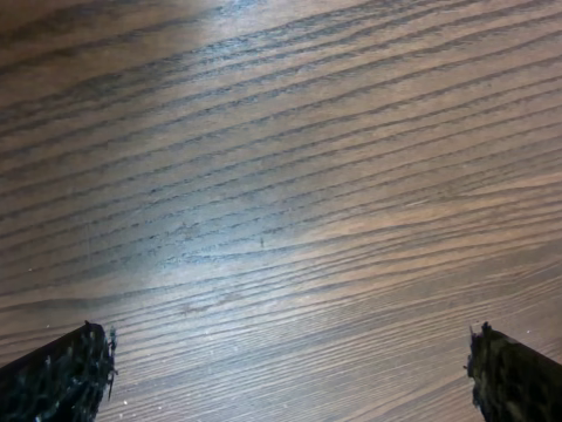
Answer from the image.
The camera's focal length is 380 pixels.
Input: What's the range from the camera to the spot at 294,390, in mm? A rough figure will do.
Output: 242
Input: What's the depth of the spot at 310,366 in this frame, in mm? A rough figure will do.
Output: 235
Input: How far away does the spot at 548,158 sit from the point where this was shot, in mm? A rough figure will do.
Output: 202
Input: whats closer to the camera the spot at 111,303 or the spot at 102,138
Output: spot at 102,138
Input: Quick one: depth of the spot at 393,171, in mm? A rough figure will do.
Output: 180
